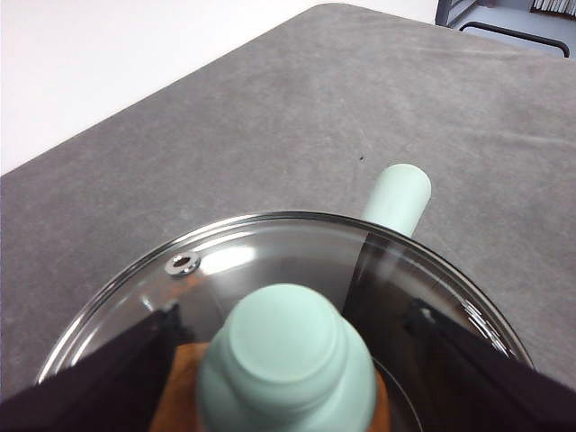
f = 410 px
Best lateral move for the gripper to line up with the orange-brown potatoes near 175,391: left.
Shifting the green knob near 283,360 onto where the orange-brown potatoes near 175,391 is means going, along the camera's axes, 0.027m left, 0.010m down and 0.007m forward.
